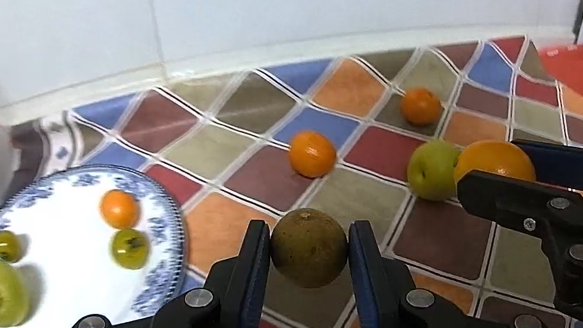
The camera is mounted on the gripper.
(1) If the gripper were directly over the small orange at (311, 149) but should be over the green fruit at (128, 244), which way should it shift to correct the error, right or left?
A) right B) left
Solution: B)
(2) Is the claim 'the blue-and-white plate at (72, 277) is not on the left side of the photo' correct?
A) yes B) no
Solution: B)
(3) To shift a digital zoom from framing the small orange at (311, 149) to framing the green fruit at (128, 244), which horizontal direction must the view pan in the image, right or left?
A) left B) right
Solution: A)
